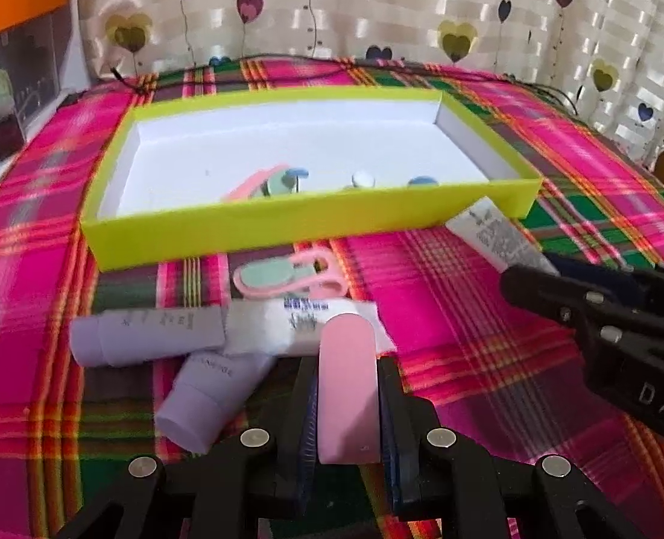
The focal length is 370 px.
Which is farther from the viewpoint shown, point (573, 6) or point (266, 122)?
point (573, 6)

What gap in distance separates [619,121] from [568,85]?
0.835 ft

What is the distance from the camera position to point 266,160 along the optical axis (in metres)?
0.260

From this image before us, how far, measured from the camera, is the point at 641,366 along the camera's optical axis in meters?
0.067

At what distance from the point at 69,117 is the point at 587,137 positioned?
664mm

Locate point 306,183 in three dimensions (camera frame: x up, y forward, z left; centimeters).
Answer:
(5.7, 24.2, 1.7)

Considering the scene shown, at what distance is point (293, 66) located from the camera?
44.0 centimetres

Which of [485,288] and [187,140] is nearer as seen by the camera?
[485,288]

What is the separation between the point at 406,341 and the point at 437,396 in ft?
0.100

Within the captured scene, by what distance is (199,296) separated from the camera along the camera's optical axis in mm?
177

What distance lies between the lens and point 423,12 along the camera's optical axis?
475 millimetres

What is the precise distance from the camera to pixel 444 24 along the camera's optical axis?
499mm

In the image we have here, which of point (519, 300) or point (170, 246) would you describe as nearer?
point (519, 300)

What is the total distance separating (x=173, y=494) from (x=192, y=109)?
282 mm

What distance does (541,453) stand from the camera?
0.128m

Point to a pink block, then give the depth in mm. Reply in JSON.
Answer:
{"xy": [347, 386], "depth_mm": 108}

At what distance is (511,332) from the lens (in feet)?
0.566

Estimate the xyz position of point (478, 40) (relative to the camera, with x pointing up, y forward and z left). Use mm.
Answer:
(398, 518, -248)
